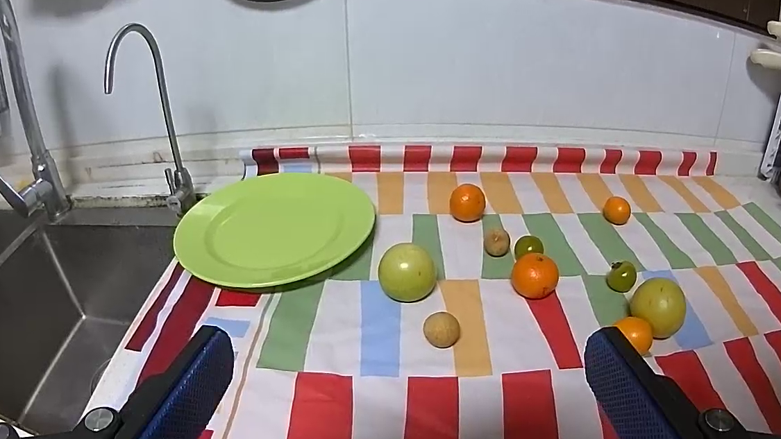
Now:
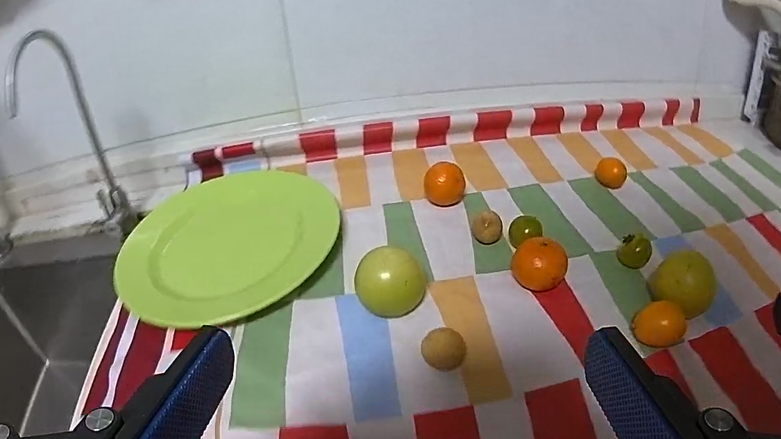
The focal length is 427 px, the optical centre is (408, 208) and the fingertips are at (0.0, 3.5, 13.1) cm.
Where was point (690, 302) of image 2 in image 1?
[659, 322]
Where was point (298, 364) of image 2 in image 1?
[322, 327]
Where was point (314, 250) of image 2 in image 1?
[348, 242]
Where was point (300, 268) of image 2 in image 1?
[334, 255]
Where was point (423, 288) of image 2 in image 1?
[434, 282]
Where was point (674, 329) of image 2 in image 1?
[642, 342]
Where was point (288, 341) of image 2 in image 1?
[316, 309]
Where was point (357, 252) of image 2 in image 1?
[384, 246]
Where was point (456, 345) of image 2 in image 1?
[453, 329]
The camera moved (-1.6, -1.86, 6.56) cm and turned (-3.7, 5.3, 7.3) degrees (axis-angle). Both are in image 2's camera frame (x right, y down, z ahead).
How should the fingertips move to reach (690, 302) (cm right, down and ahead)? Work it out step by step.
Match in image 1: (659, 322)
Lens distortion: too large to triangulate
Depth by eye ≈ 24.8 cm
Right of the camera ≈ 19.8 cm
Down from the camera ≈ 6.6 cm
From the fingertips = (right, down, depth) - fingertips = (19.8, 6.6, 24.8) - (0.0, 3.5, 13.1) = (19.8, 3.1, 11.7) cm
Would closing now pinch that exact spot? no
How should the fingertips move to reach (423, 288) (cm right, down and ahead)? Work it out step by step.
Match in image 1: (434, 282)
Lens distortion: small
Corrected for the turn = (434, 282) rotated by (3.7, -5.3, -7.3) degrees = (402, 252)
Disparity in y = 252 - 288 = -36 px
Pixels from centre = 252 - 208 = 44 px
Depth = (focal length · move down - pixels from centre · move ahead) / disparity = (427 · (-1.86) - 44 · 6.56) / (-36) = (-794.22 - 288.64) / (-36) = -1082.86 / (-36) = 30.1 cm
Right of the camera = (x - centre x) · depth / focal length = (423 - 408) · 30.1 / 427 = 1.1 cm
Down from the camera = (y - centre y) · depth / focal length = (288 - 208) · 30.1 / 427 = 5.6 cm
From the fingertips = (right, down, depth) - fingertips = (1.1, 5.6, 30.1) - (0.0, 3.5, 13.1) = (1.1, 2.1, 17.0) cm
Would closing now pinch that exact spot? no
